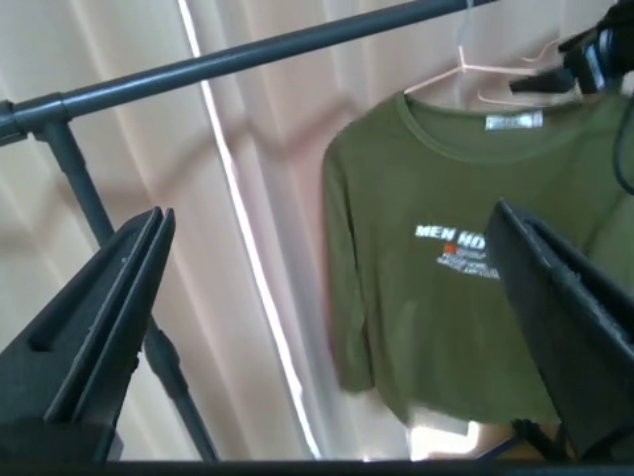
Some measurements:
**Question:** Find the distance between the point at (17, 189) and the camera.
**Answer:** 49.5 centimetres

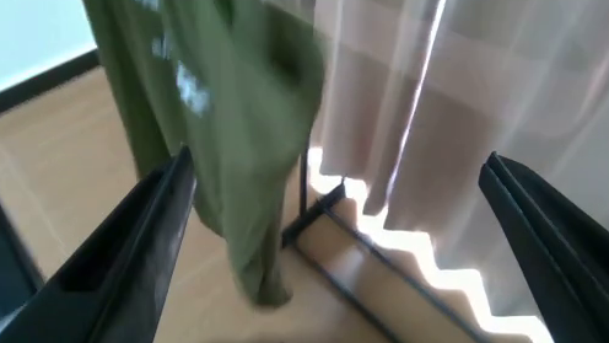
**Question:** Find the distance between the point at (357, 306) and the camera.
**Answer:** 108.3 centimetres

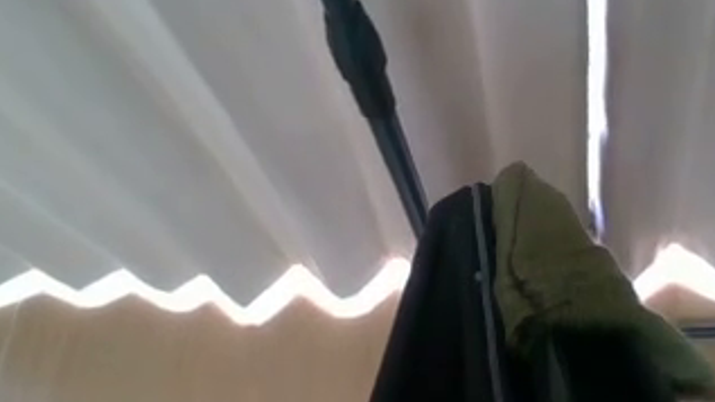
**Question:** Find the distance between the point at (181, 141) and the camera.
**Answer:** 90.2 centimetres

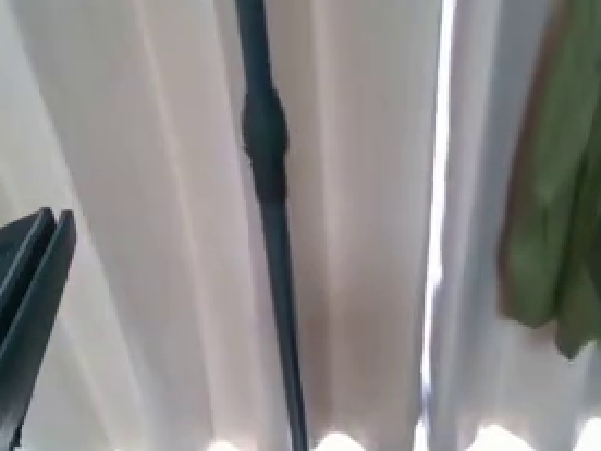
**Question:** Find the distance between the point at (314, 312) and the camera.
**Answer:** 92.8 centimetres

